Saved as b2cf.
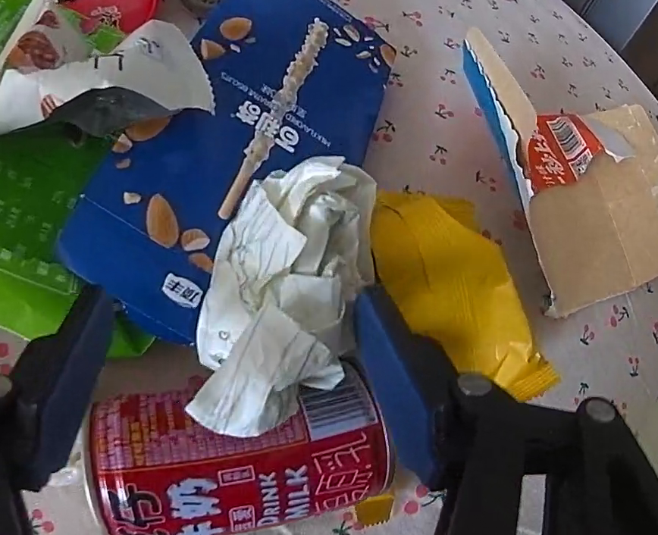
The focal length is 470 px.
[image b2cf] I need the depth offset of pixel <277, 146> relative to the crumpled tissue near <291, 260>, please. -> Approximately 2.3 inches.
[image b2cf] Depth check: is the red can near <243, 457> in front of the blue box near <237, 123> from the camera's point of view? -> Yes.
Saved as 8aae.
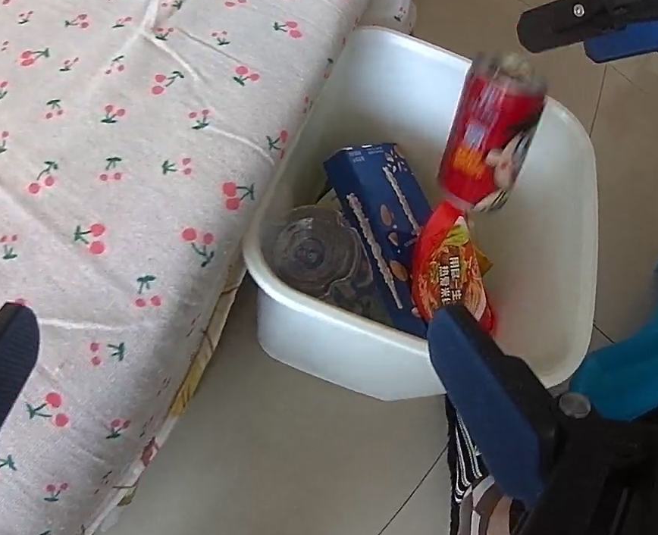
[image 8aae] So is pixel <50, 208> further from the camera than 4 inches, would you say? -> Yes.
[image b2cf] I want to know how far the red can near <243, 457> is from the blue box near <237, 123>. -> Approximately 4.6 inches.
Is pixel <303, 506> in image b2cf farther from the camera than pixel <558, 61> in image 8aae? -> No.
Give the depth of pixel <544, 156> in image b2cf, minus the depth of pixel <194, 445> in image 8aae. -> -6.8 inches.
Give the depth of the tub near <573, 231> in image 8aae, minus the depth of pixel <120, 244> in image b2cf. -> 6.3 inches.
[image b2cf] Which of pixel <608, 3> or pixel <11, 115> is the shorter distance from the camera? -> Pixel <11, 115>.
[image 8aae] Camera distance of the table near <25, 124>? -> Approximately 7.2 inches.
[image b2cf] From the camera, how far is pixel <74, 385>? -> Approximately 3.2 inches.
